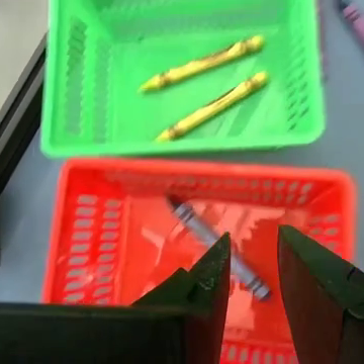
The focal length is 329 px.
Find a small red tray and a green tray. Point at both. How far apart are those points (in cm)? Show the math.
Small red tray: at (91, 243), depth ≈ 20.0 cm
Green tray: at (62, 91), depth ≈ 19.4 cm
Difference in the image plane ≈ 9.3 cm
Depth difference = 20.0 − 19.4 = 0.6 cm
Straight-line distance = √(difference in the image plane² + depth difference²) = √(9.3² + 0.6²) = 9.3 cm
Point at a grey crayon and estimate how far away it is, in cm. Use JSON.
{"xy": [197, 226], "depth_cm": 20.8}
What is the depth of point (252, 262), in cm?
20.6
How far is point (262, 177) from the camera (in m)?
0.160
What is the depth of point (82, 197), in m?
0.191
